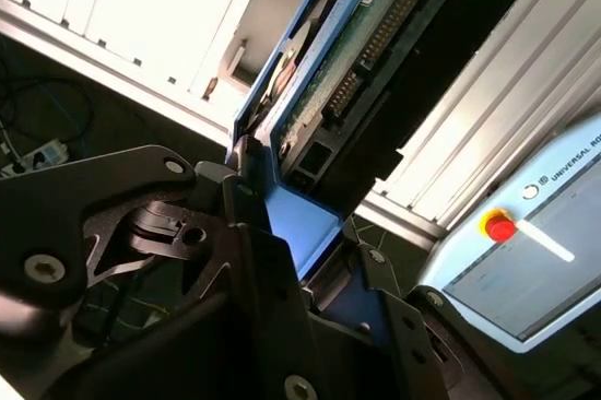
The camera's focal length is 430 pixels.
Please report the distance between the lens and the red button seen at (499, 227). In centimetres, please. About 48.1 centimetres
